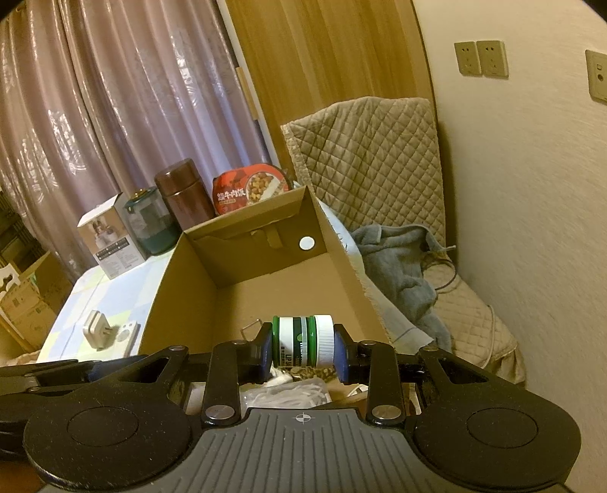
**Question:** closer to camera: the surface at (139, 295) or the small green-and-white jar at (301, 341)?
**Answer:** The small green-and-white jar at (301, 341).

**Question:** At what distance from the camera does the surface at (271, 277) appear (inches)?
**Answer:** 18.8 in.

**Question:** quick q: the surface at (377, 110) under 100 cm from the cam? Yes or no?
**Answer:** Yes.

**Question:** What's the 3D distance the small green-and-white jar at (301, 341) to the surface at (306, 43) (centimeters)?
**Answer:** 73.0 cm.

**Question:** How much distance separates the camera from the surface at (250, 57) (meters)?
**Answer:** 0.559 m.

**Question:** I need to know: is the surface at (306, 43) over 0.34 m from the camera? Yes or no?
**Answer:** Yes.

